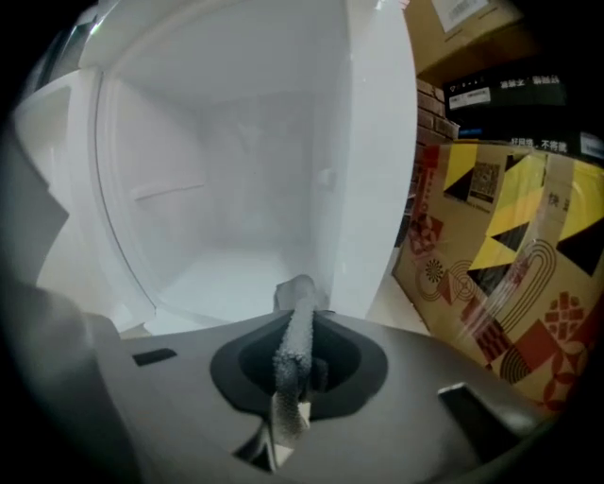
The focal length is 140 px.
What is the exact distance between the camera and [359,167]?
2.94 inches

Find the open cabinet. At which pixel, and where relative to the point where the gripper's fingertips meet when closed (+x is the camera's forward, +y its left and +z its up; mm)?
[226,189], offset (116, 126, 140)

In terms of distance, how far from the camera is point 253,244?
26.7 cm

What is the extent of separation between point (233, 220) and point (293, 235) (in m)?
0.117

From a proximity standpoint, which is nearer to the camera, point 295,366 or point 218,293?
point 295,366

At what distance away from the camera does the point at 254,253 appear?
255mm

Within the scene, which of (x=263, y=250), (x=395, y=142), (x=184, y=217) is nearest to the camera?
(x=395, y=142)

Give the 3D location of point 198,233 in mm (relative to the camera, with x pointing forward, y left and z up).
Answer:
(220, 186, 12)

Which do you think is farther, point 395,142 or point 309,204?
point 309,204

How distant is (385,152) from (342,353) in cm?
11.0

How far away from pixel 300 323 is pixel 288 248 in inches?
7.23

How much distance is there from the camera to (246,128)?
0.594 ft

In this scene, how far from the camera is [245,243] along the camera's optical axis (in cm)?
26.7

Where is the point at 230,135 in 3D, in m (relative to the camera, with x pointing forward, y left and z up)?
(0.184, 0.117, 0.167)

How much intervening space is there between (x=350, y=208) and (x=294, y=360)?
9.7 cm

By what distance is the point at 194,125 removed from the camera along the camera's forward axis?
163 mm

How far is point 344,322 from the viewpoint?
78 millimetres

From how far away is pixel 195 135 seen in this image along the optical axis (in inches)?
6.77
